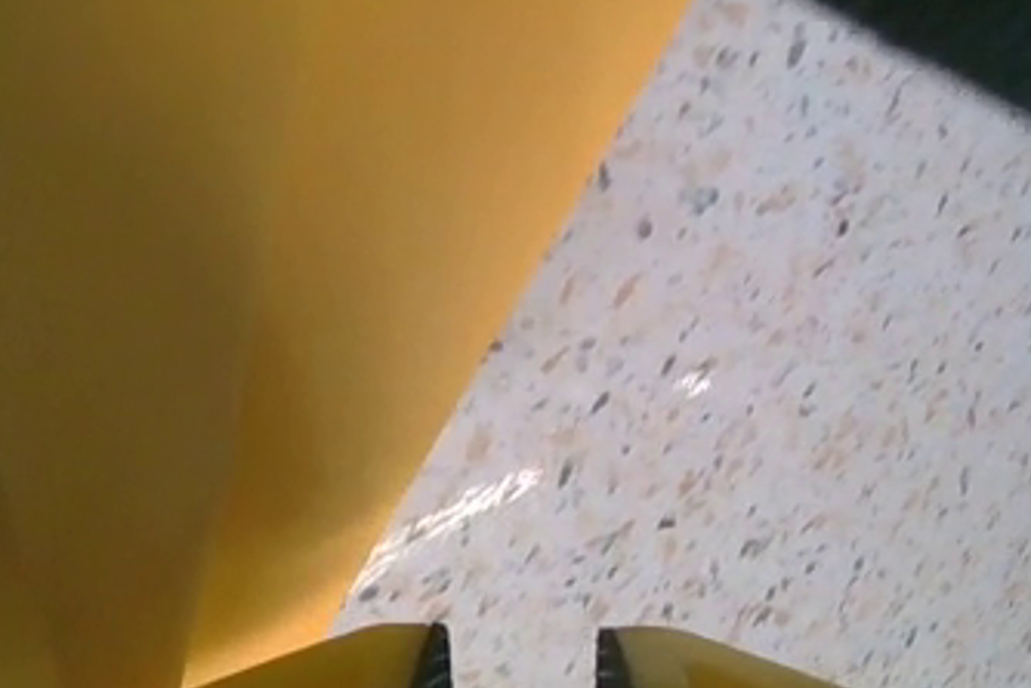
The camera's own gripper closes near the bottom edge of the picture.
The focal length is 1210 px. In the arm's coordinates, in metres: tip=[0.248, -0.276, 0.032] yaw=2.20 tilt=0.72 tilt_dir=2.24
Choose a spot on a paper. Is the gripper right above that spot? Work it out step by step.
Paper: pixel (137, 152)
Going straight down, the gripper lands at: (358, 539)
Error right in the image ≈ -0.015 m
Error up in the image ≈ 0.042 m
Image right, in the arm's axes = (cos(yaw), sin(yaw)) = (cos(2.20), sin(2.20)) = (-0.589, 0.808)
Image up, in the arm's axes = (-sin(yaw), cos(yaw)) = (-0.808, -0.589)
Move = error right * image right + error up * image up = -0.015 * (-0.589, 0.808) + 0.042 * (-0.808, -0.589) = (-0.025, -0.037) m
New position = tip + move = (0.248, -0.276) + (-0.025, -0.037) = (0.223, -0.313) m
Distance to move = sqrt((-0.025)^2 + (-0.037)^2) = 0.045 m
Lined up (within 0.02 m)? 0.045 >= 0.02, so no
